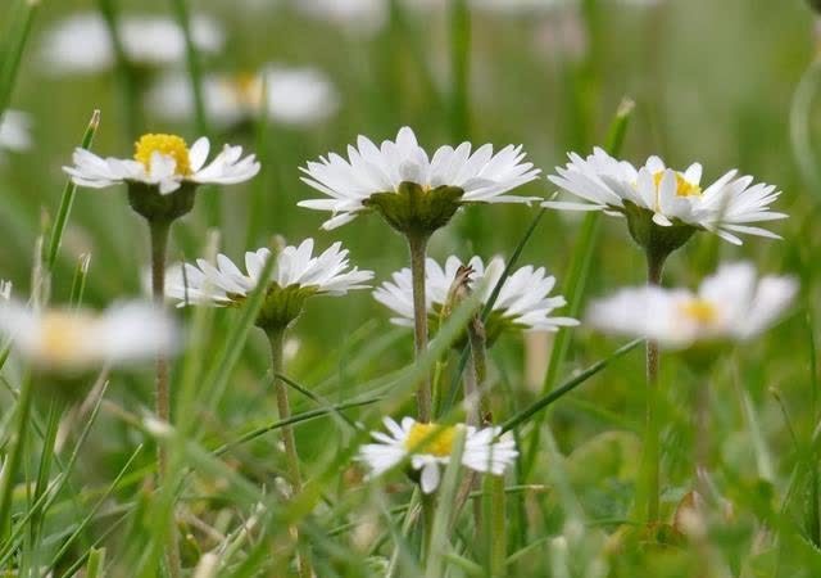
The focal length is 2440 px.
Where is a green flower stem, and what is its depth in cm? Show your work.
Pixel: (653, 405)
Endpoints: (651, 523), (653, 253)
Span in pixels = sqrt((653 - 651)^2 + (523 - 253)^2) = 270 px
Physical span: about 2.6 cm
Distance from the camera = focal length * physical span / span in pixels = 2440 * 2.6 / 270 = 23.5 cm
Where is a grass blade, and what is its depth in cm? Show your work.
Pixel: (579, 279)
Endpoints: (525, 477), (625, 99)
Span in pixels = sqrt((625 - 525)^2 + (477 - 99)^2) = 391 px
Physical span: about 4.5 cm
Distance from the camera = focal length * physical span / span in pixels = 2440 * 4.5 / 391 = 28.1 cm
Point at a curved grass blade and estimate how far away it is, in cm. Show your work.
Pixel: (68, 197)
Endpoints: (46, 269), (96, 109)
Span in pixels = sqrt((96 - 46)^2 + (269 - 109)^2) = 168 px
Physical span: about 1.7 cm
Distance from the camera = focal length * physical span / span in pixels = 2440 * 1.7 / 168 = 24.7 cm
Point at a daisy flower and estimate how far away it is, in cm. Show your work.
Pixel: (666, 197)
Endpoints: (550, 179), (784, 215)
Span in pixels = sqrt((784 - 550)^2 + (215 - 179)^2) = 237 px
Physical span: about 2.3 cm
Distance from the camera = focal length * physical span / span in pixels = 2440 * 2.3 / 237 = 23.7 cm
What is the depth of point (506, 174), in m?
0.23
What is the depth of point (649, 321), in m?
0.21
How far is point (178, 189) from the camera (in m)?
0.24
